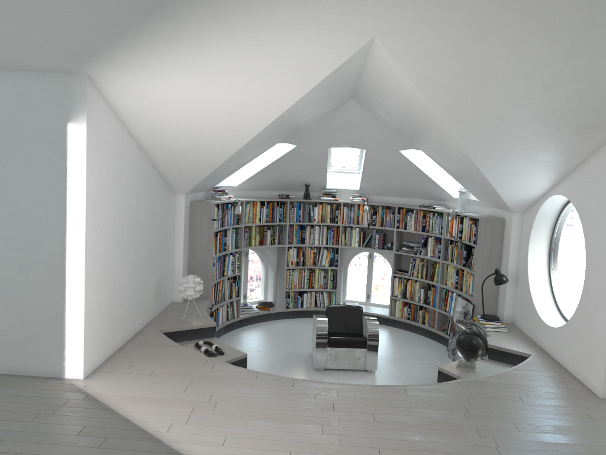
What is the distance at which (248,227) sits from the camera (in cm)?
847

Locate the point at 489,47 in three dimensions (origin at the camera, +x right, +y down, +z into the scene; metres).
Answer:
(1.30, -1.15, 3.66)

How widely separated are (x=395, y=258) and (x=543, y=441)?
498 cm

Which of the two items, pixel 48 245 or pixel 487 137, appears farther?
pixel 487 137

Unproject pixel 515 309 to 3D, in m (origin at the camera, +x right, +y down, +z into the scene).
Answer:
(2.81, 1.29, 6.92)

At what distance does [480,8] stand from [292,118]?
258 cm

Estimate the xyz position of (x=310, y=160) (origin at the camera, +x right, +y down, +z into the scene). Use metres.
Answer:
(0.13, -0.81, 8.30)

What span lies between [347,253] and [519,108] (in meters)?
5.34

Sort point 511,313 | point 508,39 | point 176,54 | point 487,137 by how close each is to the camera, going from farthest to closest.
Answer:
point 511,313
point 487,137
point 176,54
point 508,39

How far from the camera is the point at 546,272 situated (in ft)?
21.5

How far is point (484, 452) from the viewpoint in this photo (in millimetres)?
3716

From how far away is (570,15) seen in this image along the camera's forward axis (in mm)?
3306

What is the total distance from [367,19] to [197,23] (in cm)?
116

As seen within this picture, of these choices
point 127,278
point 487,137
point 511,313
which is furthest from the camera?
point 511,313

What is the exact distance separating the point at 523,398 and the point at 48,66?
4930 millimetres

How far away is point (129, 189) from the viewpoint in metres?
5.40

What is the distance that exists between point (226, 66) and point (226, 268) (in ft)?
14.3

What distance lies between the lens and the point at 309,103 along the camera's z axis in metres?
5.16

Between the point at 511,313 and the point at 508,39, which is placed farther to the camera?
the point at 511,313

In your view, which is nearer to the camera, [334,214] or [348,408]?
[348,408]

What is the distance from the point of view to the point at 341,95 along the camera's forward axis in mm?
5944

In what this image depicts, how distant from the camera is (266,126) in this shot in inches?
197

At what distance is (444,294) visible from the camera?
812 cm
